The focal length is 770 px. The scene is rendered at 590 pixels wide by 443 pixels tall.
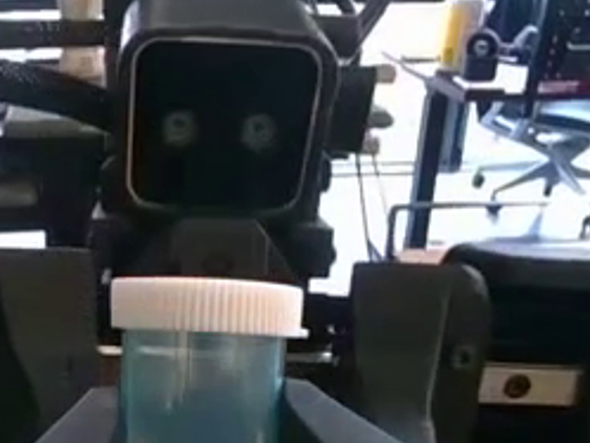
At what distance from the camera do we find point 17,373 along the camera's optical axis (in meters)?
0.148

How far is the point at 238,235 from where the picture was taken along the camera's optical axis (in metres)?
0.172

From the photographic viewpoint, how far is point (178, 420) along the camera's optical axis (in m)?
0.099

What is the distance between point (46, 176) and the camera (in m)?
0.885

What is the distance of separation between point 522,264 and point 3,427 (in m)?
0.116

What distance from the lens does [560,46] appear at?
2.187 m

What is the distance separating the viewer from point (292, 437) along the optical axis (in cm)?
9.4

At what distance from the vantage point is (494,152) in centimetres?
375.3

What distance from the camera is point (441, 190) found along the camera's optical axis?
359.5 cm

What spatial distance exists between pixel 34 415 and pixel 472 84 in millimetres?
2216

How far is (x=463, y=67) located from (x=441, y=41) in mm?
157

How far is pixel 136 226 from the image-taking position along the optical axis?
18.4 cm

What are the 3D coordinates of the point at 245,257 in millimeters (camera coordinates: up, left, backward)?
(-8, 11, -166)

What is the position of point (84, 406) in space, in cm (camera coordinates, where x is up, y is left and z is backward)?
(-2.3, 2.6, -9.2)

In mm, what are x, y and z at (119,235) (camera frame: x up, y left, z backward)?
(-3, 42, -182)

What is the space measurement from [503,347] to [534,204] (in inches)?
138.68
